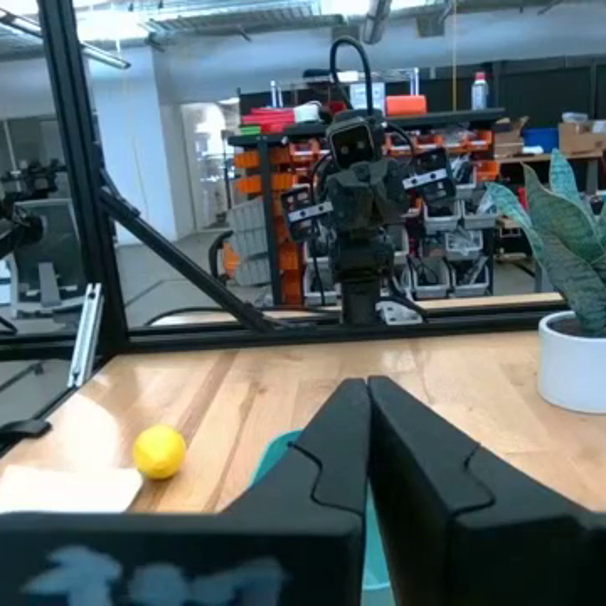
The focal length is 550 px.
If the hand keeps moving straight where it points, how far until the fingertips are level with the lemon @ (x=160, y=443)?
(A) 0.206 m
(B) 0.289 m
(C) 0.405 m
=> B
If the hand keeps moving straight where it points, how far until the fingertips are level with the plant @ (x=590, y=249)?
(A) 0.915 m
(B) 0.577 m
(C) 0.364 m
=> C
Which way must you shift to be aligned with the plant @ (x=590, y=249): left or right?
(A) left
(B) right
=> B
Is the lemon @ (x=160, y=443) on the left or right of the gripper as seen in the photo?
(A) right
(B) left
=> B
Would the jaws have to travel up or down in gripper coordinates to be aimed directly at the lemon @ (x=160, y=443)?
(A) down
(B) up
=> A
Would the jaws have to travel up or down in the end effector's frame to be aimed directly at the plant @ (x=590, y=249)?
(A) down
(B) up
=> A
